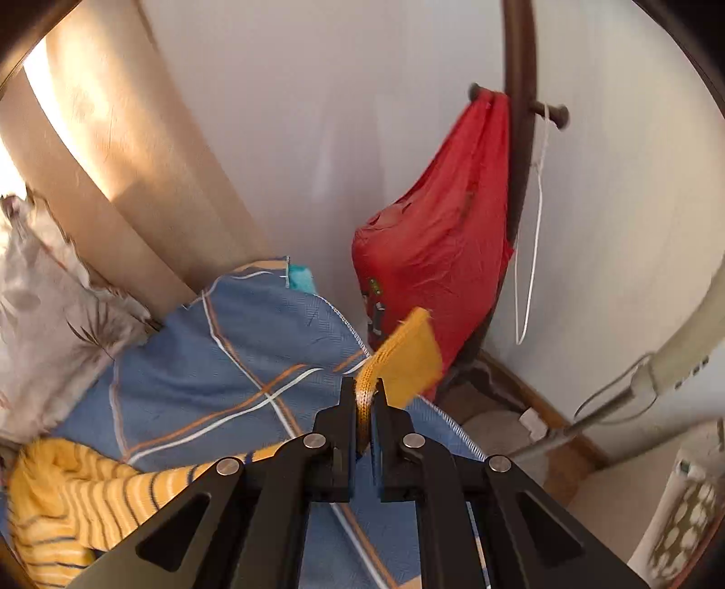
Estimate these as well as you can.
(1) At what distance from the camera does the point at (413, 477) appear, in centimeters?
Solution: Around 6.6 centimeters
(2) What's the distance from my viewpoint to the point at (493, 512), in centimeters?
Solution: Around 4.9 centimeters
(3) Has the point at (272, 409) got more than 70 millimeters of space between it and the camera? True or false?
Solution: True
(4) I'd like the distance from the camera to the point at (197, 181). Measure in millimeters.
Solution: Around 218 millimeters
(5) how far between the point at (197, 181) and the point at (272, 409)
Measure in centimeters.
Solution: Around 21.9 centimeters
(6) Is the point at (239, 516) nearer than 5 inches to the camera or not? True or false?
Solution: True
